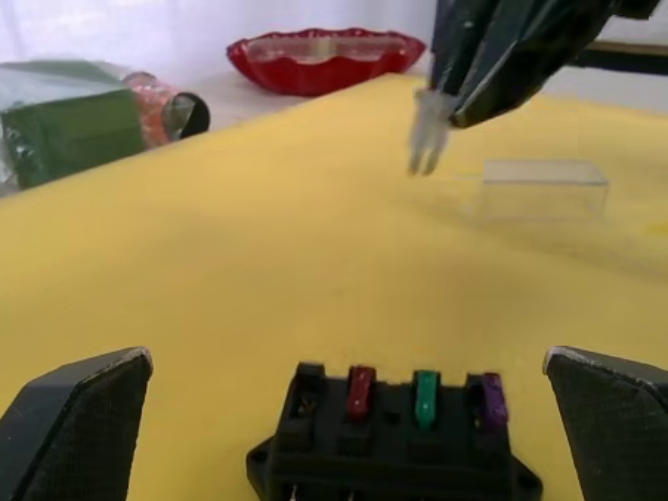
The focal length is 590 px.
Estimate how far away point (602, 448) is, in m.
0.09
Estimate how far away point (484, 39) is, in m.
0.14
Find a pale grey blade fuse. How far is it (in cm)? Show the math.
Pixel: (424, 133)
Edges: (410, 129), (448, 136)
Apparent size = sqrt((448 - 410)^2 + (136 - 129)^2) = 39 px
Physical size: about 1.0 cm
Distance from the camera = focal length * physical size / apparent size = 590 * 1.0 / 39 = 15.1 cm
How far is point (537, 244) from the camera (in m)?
0.30
